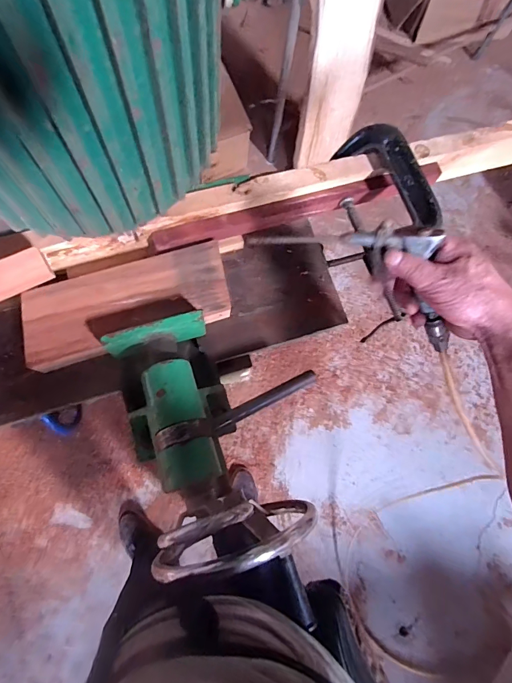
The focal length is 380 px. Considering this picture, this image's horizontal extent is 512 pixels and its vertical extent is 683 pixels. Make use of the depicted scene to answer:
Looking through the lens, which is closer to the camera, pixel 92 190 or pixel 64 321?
pixel 92 190

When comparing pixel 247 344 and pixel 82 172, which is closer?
pixel 82 172

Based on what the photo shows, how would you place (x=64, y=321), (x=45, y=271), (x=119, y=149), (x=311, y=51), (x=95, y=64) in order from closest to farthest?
(x=95, y=64) → (x=119, y=149) → (x=45, y=271) → (x=64, y=321) → (x=311, y=51)

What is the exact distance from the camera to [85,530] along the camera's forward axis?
120.7 cm

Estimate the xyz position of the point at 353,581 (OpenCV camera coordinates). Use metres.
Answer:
(0.303, 0.758, 1.242)

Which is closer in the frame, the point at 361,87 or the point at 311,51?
the point at 311,51

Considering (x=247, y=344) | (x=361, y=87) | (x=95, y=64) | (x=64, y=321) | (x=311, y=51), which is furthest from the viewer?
(x=361, y=87)

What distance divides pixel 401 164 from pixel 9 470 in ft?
4.54

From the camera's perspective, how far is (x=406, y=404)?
1.37 m

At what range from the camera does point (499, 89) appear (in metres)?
1.65

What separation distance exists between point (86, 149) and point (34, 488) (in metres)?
1.33

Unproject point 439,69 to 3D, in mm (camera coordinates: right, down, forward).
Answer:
(789, -1179, 1648)

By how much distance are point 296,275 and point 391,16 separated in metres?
1.83

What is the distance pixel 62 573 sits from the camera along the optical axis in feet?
3.82

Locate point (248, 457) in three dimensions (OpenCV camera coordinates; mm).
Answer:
(-30, 392, 1304)

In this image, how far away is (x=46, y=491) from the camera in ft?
3.97

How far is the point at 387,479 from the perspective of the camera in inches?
51.83

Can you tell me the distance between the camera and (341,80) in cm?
119.8

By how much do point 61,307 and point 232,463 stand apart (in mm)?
968

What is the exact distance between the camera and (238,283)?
555 millimetres

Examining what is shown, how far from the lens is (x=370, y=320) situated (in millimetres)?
1433

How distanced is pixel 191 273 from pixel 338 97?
1100 millimetres

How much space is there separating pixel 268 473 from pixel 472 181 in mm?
1449
